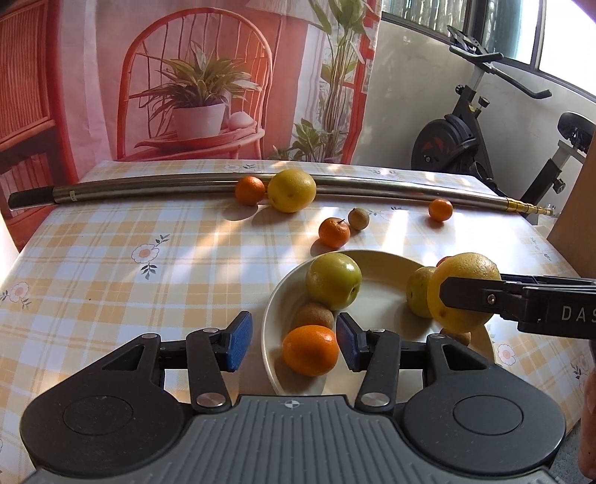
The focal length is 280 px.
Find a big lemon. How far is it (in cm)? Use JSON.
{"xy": [292, 188], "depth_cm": 32.1}
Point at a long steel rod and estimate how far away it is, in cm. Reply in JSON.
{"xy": [185, 184], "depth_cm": 35.0}
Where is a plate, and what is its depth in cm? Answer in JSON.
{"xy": [379, 305], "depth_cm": 24.3}
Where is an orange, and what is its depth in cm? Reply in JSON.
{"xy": [309, 348], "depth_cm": 17.0}
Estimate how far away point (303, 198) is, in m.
0.328
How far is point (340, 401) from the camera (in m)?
0.060
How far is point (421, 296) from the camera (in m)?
0.218
